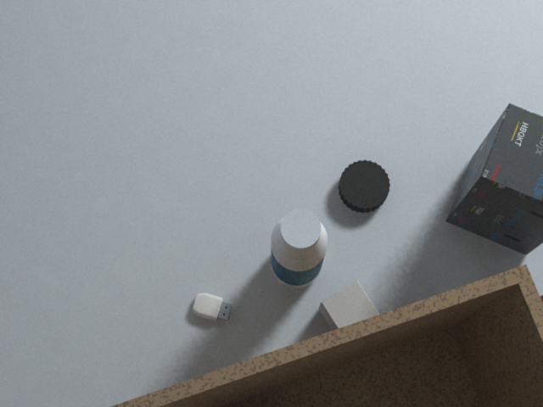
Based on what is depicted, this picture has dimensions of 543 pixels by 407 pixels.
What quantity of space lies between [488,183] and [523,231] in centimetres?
8.8

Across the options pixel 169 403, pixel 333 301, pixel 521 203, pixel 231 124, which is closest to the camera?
pixel 169 403

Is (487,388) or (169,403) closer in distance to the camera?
(169,403)

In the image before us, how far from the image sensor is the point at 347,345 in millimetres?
569

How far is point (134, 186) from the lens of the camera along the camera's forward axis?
0.799 m

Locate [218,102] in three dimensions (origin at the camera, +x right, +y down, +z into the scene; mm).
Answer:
(-49, -94, 821)

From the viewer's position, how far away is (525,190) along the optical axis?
655 mm

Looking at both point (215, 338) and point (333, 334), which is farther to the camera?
point (215, 338)

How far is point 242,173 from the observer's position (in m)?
0.802

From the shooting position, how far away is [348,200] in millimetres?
779

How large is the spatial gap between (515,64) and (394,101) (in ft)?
0.396

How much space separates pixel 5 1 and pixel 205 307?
357 millimetres

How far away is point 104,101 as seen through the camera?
0.821 meters

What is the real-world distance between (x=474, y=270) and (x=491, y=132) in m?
0.133

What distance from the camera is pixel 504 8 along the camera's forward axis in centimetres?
84.6

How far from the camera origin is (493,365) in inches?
26.24

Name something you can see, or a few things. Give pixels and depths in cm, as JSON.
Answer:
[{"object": "cap", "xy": [364, 186], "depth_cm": 78.2}, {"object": "plug", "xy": [211, 307], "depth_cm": 76.1}]

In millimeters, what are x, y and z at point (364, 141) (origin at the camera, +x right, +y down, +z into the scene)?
(85, -57, 810)
